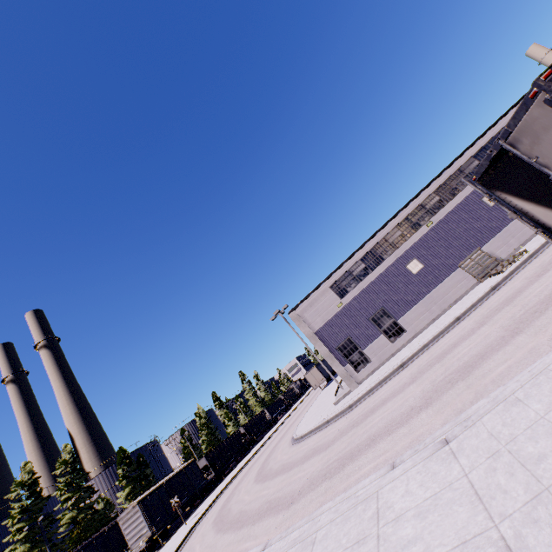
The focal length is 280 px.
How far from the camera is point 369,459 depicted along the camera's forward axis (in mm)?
9006

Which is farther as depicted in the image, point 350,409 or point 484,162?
point 350,409

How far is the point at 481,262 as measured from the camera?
20.1 metres

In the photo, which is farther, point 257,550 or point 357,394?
point 357,394

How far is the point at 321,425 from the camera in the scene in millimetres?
19710

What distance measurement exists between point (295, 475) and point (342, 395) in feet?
28.5

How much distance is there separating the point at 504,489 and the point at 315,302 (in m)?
19.7

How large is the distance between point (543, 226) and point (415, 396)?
791 cm

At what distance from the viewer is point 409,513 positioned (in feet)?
16.3

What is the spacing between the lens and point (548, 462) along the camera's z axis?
377cm

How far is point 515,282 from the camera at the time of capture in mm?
14158

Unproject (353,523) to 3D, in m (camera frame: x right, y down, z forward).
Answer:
(1.67, 5.36, 6.01)

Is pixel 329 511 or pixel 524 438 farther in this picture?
pixel 329 511

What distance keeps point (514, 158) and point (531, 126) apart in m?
2.18

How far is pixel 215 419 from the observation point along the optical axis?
74.7 meters

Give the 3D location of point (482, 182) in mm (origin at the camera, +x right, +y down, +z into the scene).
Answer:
(4329, -1946, 5849)

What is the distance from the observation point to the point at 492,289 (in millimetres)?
16065

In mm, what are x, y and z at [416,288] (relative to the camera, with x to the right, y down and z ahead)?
(10809, 961, 21359)

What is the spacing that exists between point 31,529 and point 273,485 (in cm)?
3249

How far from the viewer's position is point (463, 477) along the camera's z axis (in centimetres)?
472

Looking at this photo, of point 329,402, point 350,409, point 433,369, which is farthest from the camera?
point 329,402

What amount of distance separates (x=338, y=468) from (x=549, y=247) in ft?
52.8

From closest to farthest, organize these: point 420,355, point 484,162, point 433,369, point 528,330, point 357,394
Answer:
1. point 484,162
2. point 528,330
3. point 433,369
4. point 420,355
5. point 357,394
